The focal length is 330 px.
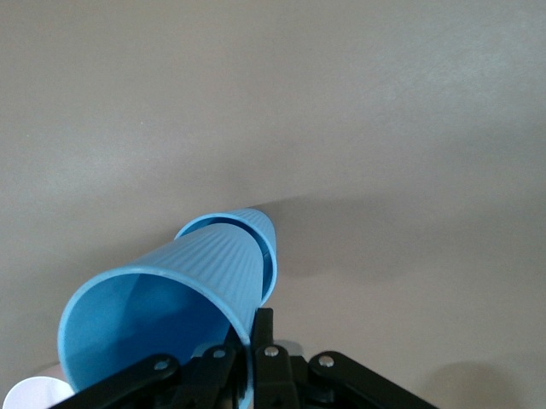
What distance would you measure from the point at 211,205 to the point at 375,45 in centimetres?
22.4

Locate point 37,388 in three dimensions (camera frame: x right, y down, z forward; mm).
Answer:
(-277, 213, 382)

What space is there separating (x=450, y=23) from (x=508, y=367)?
34.8cm

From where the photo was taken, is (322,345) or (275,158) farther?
(322,345)

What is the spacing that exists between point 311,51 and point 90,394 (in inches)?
12.23

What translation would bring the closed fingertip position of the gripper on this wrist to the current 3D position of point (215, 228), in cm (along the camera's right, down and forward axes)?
(-2.2, -4.7, 2.0)

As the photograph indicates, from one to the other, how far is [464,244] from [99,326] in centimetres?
32.2

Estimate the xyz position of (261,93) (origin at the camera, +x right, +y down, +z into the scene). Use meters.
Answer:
(-0.013, -0.111, 0.325)

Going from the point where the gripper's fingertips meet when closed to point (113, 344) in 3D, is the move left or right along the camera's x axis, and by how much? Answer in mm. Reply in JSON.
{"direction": "left", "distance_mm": 66}

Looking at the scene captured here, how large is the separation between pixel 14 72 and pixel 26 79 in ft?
0.048

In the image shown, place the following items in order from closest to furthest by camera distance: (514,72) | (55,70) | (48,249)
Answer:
(514,72) < (55,70) < (48,249)

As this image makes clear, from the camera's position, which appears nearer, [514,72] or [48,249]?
[514,72]

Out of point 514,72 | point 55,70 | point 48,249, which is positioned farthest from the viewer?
point 48,249

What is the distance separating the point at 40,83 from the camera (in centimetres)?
34.8

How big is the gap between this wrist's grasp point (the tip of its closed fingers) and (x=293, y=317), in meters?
0.208

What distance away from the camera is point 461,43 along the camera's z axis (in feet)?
0.975

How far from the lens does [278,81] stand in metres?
0.321

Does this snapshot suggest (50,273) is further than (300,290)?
Yes

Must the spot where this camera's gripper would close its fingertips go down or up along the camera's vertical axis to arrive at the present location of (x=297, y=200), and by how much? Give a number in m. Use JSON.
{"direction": "up", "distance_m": 0.065}

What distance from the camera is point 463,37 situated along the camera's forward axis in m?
0.296

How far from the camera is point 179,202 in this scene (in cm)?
35.1

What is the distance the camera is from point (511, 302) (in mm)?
329

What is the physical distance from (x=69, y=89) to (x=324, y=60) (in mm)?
267

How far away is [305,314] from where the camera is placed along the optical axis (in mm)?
358

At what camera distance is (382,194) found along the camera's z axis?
32.8cm

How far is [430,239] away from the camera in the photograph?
0.330 meters

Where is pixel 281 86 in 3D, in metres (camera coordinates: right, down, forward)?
(0.006, -0.117, 0.322)
